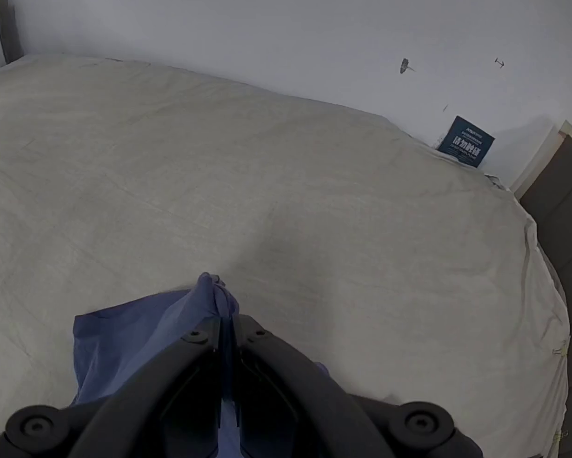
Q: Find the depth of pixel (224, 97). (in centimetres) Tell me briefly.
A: In this image, the depth of pixel (224, 97) is roughly 56.4 centimetres.
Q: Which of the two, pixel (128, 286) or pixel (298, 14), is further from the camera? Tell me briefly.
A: Between pixel (128, 286) and pixel (298, 14), the greater distance from the camera belongs to pixel (298, 14).
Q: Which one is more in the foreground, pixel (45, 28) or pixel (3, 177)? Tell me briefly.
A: For pixel (45, 28) versus pixel (3, 177), closer to the camera is pixel (3, 177).
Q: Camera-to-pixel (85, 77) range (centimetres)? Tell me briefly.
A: The range from the camera to pixel (85, 77) is 50.1 centimetres.
